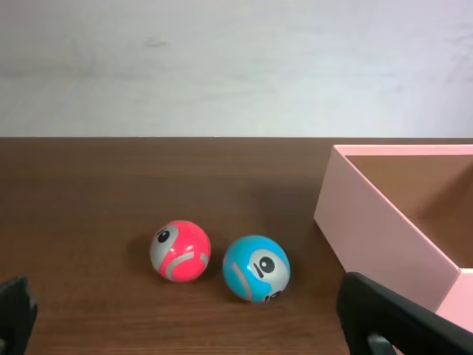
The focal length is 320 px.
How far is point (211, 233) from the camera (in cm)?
37.5
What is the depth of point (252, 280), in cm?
26.6
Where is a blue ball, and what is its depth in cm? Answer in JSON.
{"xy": [256, 268], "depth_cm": 26.6}
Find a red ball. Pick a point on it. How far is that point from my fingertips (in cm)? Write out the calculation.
Where the fingertips would meet: at (186, 291), depth ≈ 9.5 cm
Red ball: at (179, 250), depth ≈ 28.2 cm
Forward = object depth − fingertip depth = 28.2 − 9.5 = 18.7 cm
Right of the fingertips ≈ -0.8 cm
Down from the fingertips ≈ 3.0 cm
Distance = √(forward² + right² + down²) = √(18.7² + (-0.8)² + 3.0²) = 19.0 cm
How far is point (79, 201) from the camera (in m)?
0.428
